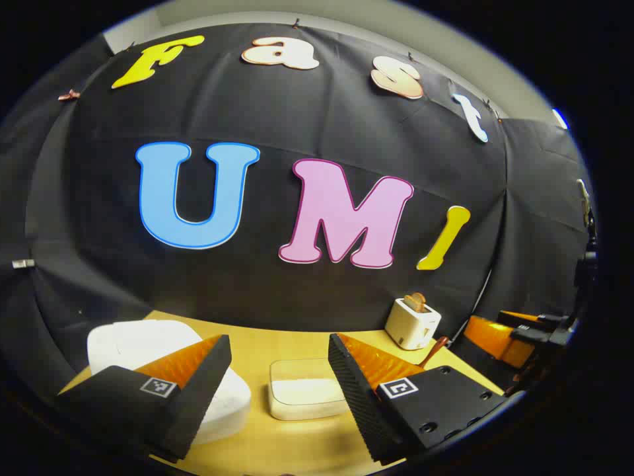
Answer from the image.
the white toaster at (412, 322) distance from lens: 62 cm
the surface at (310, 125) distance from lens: 47 cm
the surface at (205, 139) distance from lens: 42 cm
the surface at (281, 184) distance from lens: 50 cm
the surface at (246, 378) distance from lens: 41 cm
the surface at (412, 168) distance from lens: 56 cm
